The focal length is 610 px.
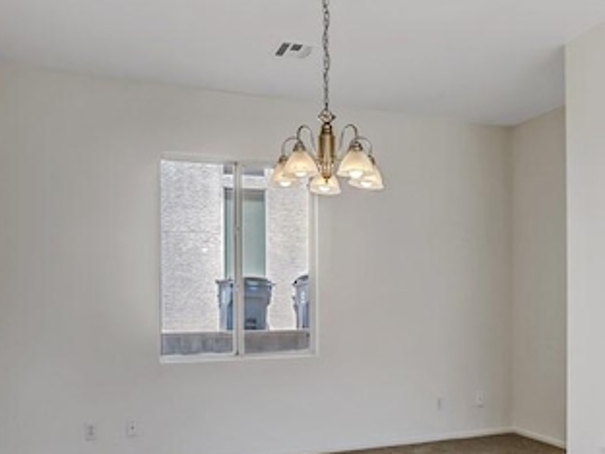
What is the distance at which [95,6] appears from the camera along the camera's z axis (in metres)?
3.45

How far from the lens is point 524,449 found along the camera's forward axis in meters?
4.82

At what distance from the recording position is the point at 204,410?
448cm

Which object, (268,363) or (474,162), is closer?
(268,363)

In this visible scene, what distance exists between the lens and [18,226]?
4207mm

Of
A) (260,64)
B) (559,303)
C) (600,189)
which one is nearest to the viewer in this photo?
(600,189)

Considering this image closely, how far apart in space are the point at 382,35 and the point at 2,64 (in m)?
2.53

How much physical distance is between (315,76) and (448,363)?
105 inches

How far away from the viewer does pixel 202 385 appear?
4495mm

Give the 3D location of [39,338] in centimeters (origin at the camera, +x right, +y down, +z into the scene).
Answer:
(-180, 78, 417)

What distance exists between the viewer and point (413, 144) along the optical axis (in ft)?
17.6

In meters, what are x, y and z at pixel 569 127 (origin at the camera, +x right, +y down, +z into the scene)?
(1.65, -0.60, 3.84)

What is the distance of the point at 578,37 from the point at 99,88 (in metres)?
3.17

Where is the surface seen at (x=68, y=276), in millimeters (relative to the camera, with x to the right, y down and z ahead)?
(-1621, 360, 4275)

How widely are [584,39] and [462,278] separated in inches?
90.0

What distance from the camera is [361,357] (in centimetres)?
499

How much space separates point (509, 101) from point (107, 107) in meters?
3.10

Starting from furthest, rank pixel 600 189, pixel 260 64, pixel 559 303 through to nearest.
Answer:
pixel 559 303 > pixel 260 64 > pixel 600 189

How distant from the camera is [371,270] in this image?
511cm

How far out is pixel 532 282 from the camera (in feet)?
17.6

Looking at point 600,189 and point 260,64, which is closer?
point 600,189

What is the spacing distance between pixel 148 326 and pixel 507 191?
11.2 ft

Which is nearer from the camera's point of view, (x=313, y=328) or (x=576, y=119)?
(x=576, y=119)
